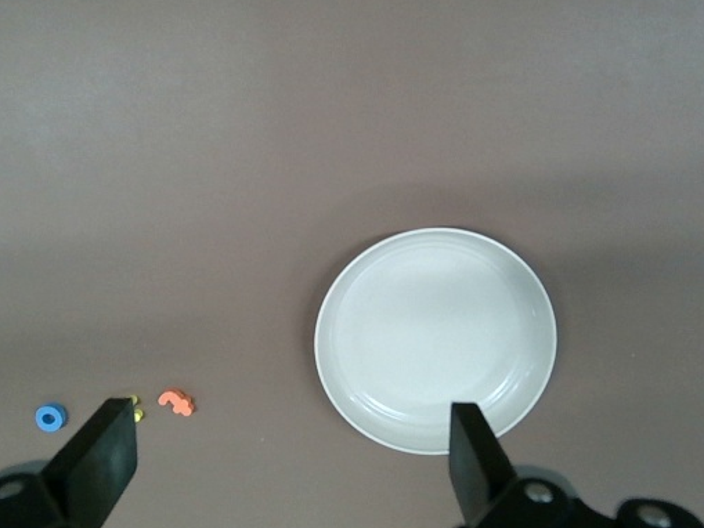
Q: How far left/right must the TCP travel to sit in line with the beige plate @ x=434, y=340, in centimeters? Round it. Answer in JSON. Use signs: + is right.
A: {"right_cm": 10}
